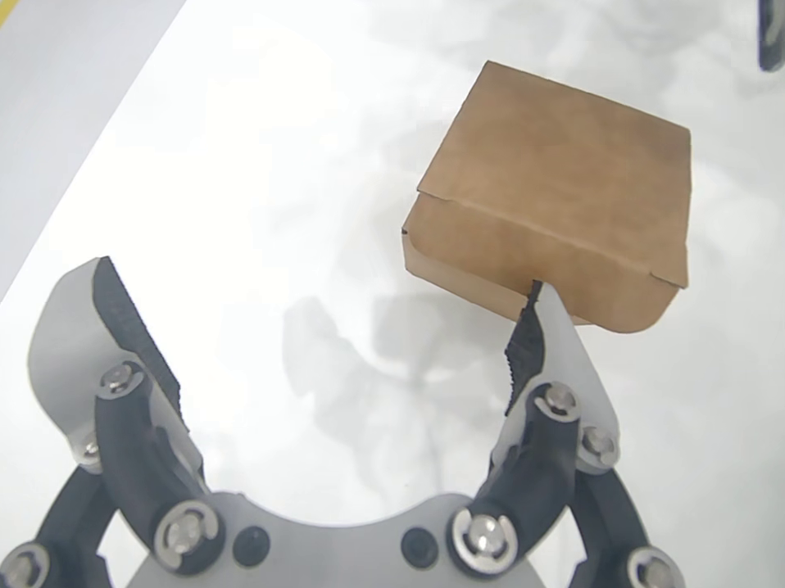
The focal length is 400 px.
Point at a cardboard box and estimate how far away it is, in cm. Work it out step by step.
Position in the image: (547, 181)
Edge pixels: (430, 164), (685, 253)
Span in the image = sqrt((685 - 430)^2 + (253 - 164)^2) = 270 px
Real span: about 8.3 cm
Depth = focal length * real span / span in the image = 400 * 8.3 / 270 = 12.3 cm
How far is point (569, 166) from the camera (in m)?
0.129
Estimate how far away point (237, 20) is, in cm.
28.6
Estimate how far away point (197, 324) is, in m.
0.252
